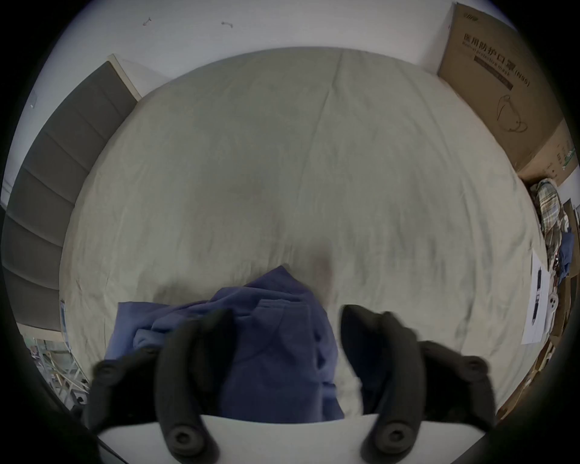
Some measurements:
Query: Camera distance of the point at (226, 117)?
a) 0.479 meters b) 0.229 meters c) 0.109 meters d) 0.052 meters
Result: b
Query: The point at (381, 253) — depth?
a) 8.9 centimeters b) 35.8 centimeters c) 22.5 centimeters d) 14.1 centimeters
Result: d
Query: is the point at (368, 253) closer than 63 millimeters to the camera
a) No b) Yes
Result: a
